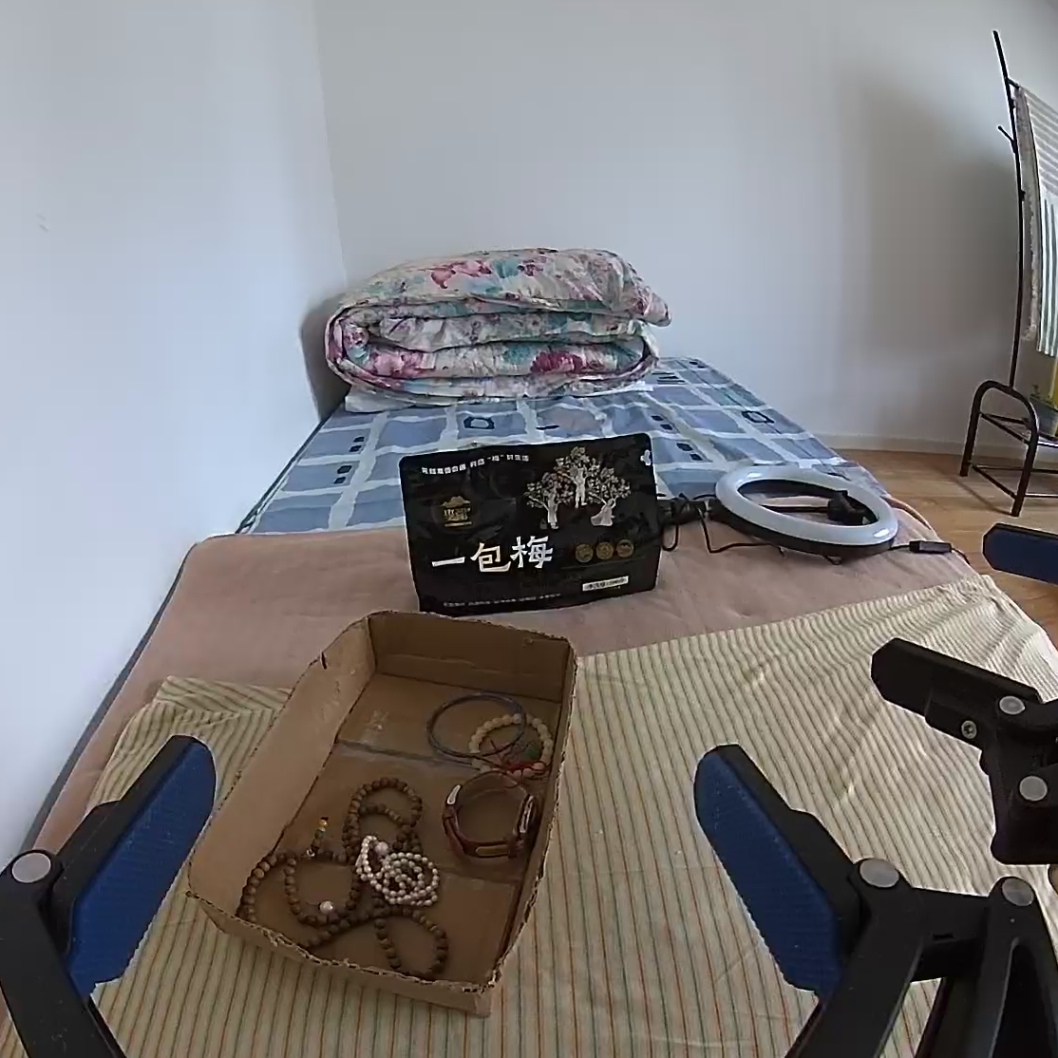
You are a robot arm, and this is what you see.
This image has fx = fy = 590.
1. Is the black snack bag @ (518, 526) too wide for a 200 millimetres grip? Reply YES or NO.
NO
2. Could you work out how the striped cloth @ (644, 1015) must move to reach the brown watch @ (481, 787), in terms of the camera's left/right, up/down and forward/back? Give it in mm.
80 millimetres to the left, 91 millimetres up, 133 millimetres forward
3. Which way across the photo must the black snack bag @ (518, 526) be dragged so that it reaches the cardboard box @ (349, 727)? Answer right or left.
left
4. Thinking about the striped cloth @ (644, 1015), would the cardboard box @ (349, 727) need to go farther away from the camera or closer to the camera to end up in the same spot?
closer
5. If the brown watch stays put, does the black snack bag @ (518, 526) need a nudge closer to the camera or farther from the camera to meet it?
closer
6. What vertical direction in the picture is the cardboard box @ (349, 727) from the black snack bag @ (518, 526), up or down?
down
